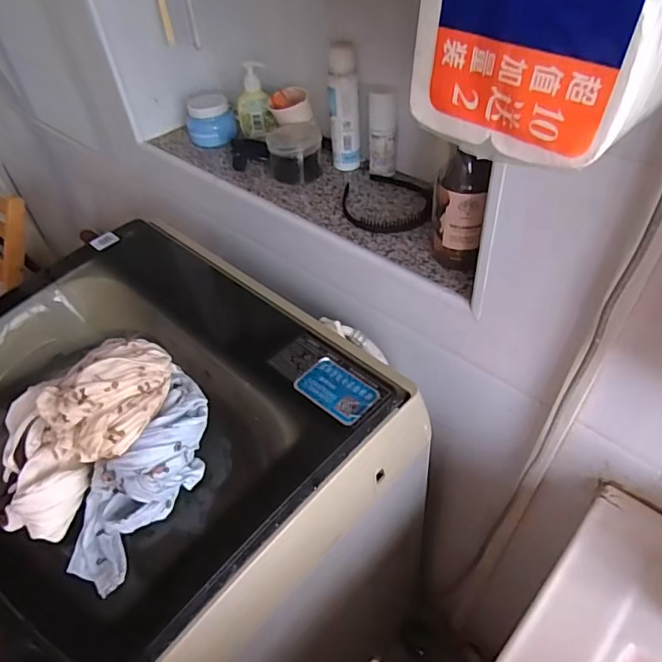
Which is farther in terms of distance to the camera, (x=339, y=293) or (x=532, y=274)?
(x=339, y=293)

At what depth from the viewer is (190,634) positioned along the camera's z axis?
435mm

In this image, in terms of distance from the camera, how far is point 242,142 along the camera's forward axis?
0.864 metres

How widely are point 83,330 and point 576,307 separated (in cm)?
66.2

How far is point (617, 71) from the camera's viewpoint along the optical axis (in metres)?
0.231

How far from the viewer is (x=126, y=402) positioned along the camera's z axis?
18.04 inches

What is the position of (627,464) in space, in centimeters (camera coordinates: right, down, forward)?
(31.8, 14.4, 55.8)

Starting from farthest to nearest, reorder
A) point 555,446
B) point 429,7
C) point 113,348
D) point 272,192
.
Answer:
1. point 272,192
2. point 555,446
3. point 113,348
4. point 429,7

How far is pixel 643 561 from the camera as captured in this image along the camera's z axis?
21.42 inches

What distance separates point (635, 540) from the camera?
1.808 feet

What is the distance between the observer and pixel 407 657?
117.2 cm

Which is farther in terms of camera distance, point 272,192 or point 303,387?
point 272,192

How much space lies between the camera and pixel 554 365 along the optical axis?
1.823 ft

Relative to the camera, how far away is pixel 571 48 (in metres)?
0.238

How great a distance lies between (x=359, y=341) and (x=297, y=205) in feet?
0.730

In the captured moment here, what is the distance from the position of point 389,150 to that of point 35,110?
1488 mm

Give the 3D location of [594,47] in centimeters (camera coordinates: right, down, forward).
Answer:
(11.7, -12.6, 23.2)

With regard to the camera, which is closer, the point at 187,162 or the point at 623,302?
the point at 623,302

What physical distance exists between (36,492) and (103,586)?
99 mm

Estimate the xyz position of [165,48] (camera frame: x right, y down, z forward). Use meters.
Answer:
(-0.282, -0.482, 0.887)

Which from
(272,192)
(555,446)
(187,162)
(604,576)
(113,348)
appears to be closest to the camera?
(113,348)

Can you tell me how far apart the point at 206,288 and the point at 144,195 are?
38.69 inches

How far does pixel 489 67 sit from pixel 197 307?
997 mm
